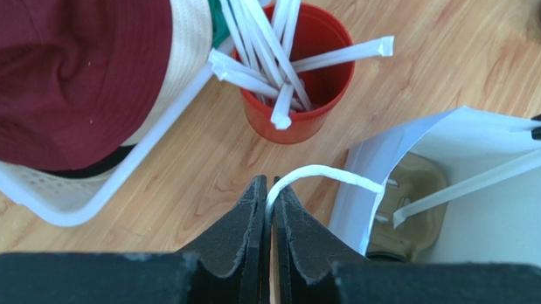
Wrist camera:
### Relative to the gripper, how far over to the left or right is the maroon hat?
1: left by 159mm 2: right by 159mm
1

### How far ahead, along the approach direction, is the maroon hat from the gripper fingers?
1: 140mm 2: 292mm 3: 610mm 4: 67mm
1

